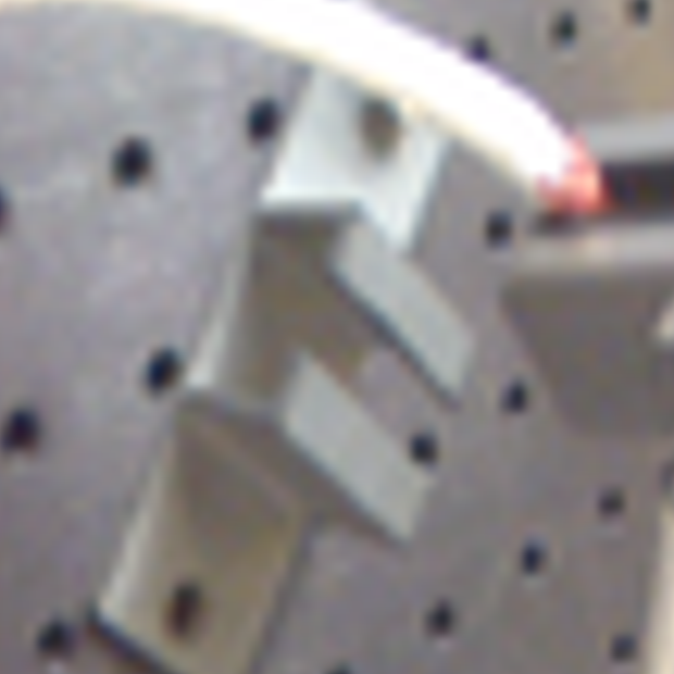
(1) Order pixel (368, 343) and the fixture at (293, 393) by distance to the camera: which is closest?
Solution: the fixture at (293, 393)
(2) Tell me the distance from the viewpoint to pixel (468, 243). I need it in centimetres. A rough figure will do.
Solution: 24 cm
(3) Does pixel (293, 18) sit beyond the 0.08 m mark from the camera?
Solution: yep
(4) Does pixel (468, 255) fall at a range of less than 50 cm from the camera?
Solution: yep
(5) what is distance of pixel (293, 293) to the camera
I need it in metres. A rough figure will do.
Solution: 0.20 m
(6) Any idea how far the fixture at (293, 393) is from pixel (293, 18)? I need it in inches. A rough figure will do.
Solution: 2 in
